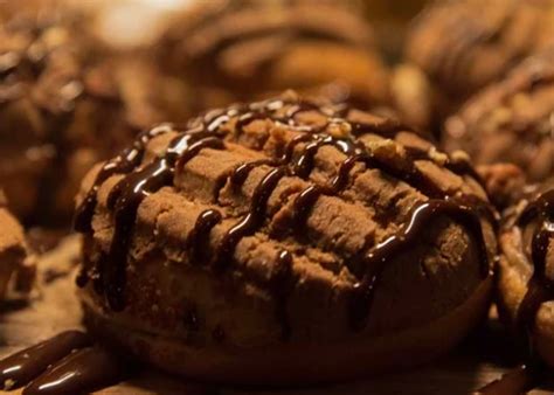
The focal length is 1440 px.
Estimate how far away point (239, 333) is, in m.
0.334
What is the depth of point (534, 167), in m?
0.435
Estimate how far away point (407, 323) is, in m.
0.339
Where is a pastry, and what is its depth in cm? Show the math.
Location: (283, 247)
Edges: (83, 247), (493, 243)
Size in pixels = sqrt((493 - 83)^2 + (247 - 243)^2) = 410 px
Real size: about 9.8 cm
Distance = focal length * real size / size in pixels = 1440 * 9.8 / 410 = 34.4 cm
